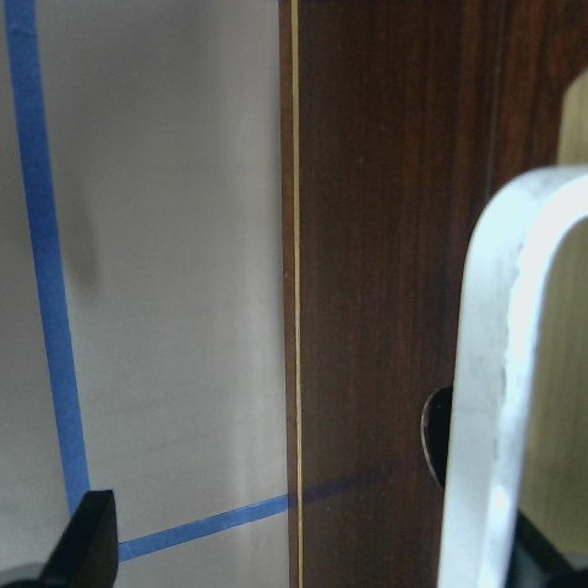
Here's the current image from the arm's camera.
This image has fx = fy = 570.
Distance from the fingertips to the white loop handle near (x=502, y=366): 74 mm.
